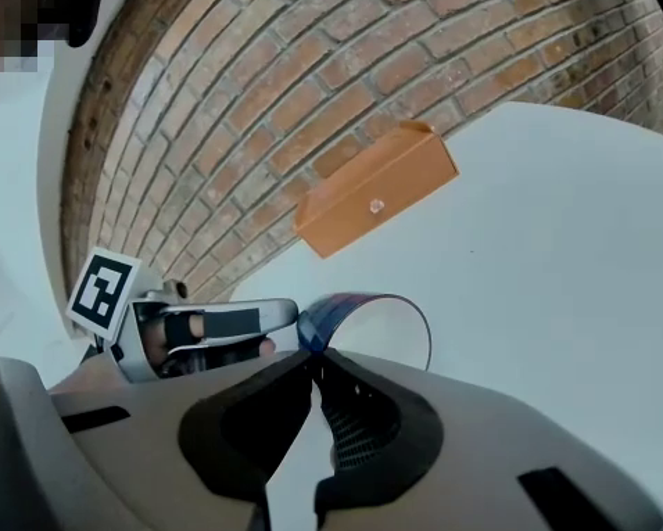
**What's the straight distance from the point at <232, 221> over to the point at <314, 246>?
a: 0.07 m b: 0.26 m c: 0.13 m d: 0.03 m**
b

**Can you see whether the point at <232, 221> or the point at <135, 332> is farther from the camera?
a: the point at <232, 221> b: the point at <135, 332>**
a

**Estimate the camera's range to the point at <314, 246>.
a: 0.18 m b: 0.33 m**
b

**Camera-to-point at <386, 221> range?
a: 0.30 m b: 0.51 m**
a

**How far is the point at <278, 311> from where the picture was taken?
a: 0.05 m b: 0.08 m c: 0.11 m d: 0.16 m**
d

